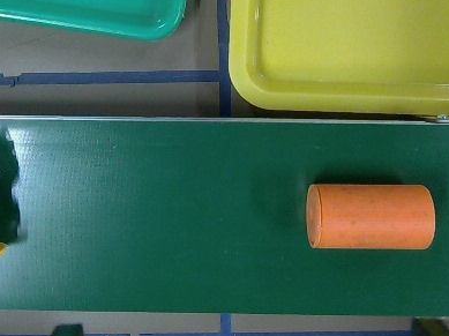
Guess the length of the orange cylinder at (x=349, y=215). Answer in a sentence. I'd put the orange cylinder at (x=349, y=215) at 87 millimetres.
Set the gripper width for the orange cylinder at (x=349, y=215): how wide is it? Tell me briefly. The orange cylinder at (x=349, y=215): about 44 millimetres.
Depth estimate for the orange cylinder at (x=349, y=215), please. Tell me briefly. Depth: 373 millimetres.
